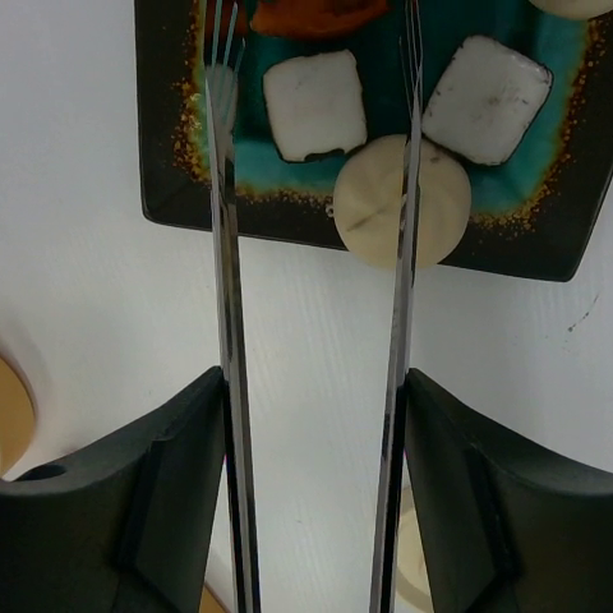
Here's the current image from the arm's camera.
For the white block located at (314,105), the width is 3.9 cm.
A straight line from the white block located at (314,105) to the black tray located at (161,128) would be 7.4 cm long.
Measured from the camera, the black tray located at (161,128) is 22.6 cm away.
